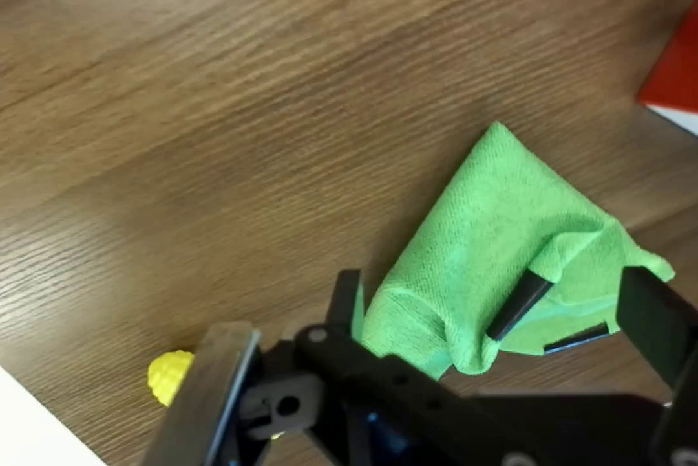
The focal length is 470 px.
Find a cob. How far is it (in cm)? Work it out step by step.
Position in the image: (168, 377)
Edges: (154, 396), (177, 350)
Size in pixels = √((177 − 154)² + (396 − 350)²) = 51 px
Actual size ≈ 2.9 cm
Distance = focal length × actual size ÷ size in pixels = 470 × 2.9 ÷ 51 = 26.7 cm
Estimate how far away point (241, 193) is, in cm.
26.5
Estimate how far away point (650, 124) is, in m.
0.285
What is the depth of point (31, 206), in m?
0.249
